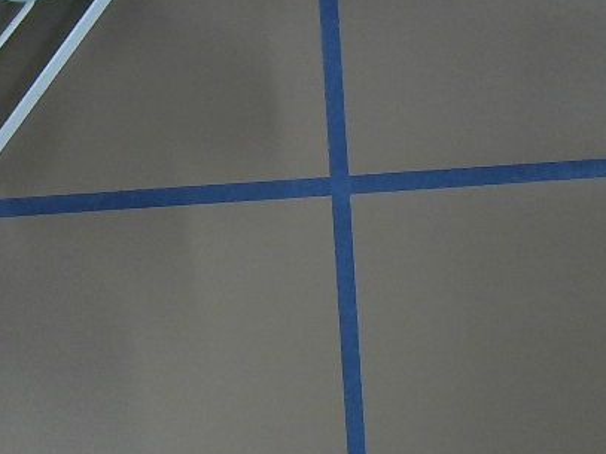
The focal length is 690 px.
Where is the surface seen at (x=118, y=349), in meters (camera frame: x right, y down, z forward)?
(-0.101, 0.067, 0.373)

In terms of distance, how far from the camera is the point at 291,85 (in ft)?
1.22

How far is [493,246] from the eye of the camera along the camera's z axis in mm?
374

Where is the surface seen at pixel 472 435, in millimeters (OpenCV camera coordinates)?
(92, 113, 374)

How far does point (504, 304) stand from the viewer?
0.37m

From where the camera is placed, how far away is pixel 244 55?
14.66 inches

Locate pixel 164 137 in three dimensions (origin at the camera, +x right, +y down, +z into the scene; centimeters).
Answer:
(-7.4, -4.8, 37.2)

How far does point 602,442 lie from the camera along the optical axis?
0.38 m

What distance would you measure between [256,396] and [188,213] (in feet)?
0.35

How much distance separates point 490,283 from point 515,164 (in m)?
0.07

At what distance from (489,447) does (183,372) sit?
0.17 m

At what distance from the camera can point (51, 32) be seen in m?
0.37

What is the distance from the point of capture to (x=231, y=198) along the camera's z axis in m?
0.37

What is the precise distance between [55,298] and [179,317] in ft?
0.22

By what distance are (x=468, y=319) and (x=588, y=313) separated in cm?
6.5

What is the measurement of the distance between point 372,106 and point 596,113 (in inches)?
4.65

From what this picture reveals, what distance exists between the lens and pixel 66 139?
372 millimetres

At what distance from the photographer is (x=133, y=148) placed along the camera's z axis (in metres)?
0.37
